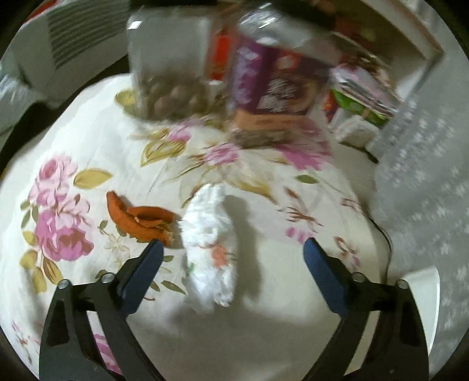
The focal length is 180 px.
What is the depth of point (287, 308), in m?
0.118
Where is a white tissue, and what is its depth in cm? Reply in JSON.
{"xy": [207, 232], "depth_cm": 11.5}
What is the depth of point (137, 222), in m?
0.117
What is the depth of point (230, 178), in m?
0.169
